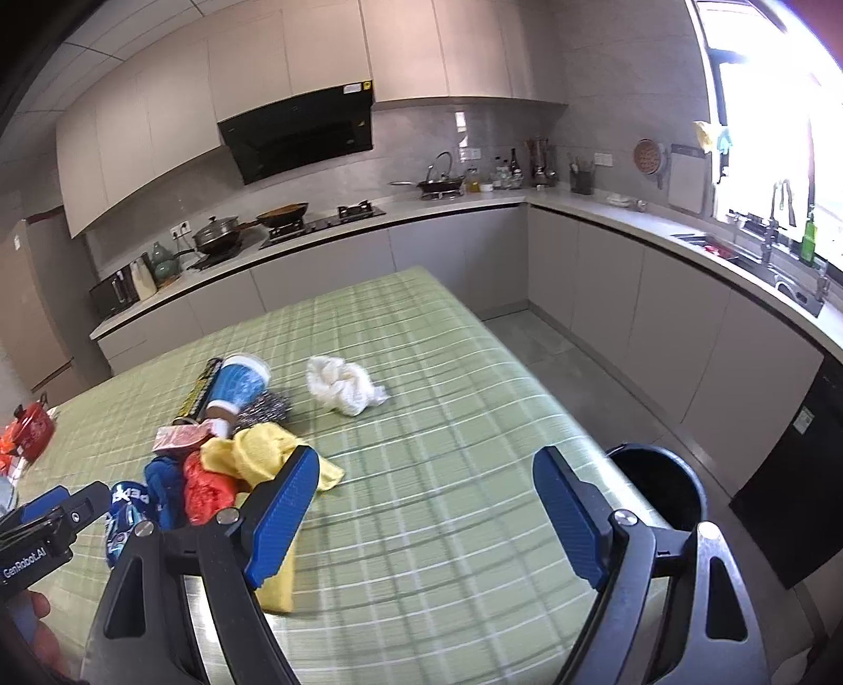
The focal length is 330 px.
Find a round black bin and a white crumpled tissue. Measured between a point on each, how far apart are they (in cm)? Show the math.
Round black bin: at (664, 484), depth ≈ 43.8 cm
White crumpled tissue: at (345, 387), depth ≈ 33.4 cm
Gap across the image ≈ 54.6 cm
Depth gap = 43.8 - 33.4 = 10.4 cm
Straight-line distance = √(gap across the image² + depth gap²) = √(54.6² + 10.4²) = 55.6 cm
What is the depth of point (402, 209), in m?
1.68
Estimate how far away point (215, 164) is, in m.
1.47
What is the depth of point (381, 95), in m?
1.33
